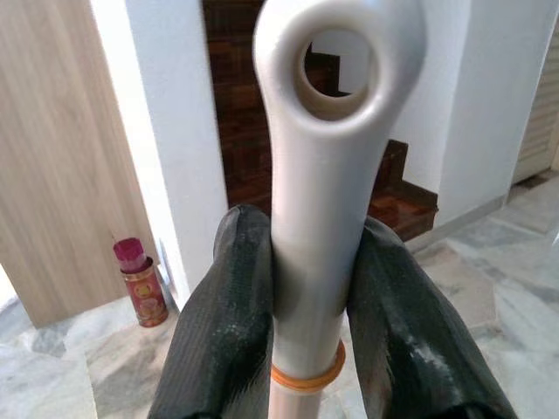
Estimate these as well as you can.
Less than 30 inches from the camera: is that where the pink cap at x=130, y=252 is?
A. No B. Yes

A. No

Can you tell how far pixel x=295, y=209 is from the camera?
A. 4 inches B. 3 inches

B. 3 inches

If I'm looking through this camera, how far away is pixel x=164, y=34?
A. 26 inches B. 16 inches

A. 26 inches

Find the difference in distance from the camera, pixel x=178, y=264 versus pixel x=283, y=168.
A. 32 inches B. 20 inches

A. 32 inches

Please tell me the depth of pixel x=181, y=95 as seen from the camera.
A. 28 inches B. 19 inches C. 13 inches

A. 28 inches

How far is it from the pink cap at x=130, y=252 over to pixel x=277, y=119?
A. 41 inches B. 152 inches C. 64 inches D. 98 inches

A. 41 inches

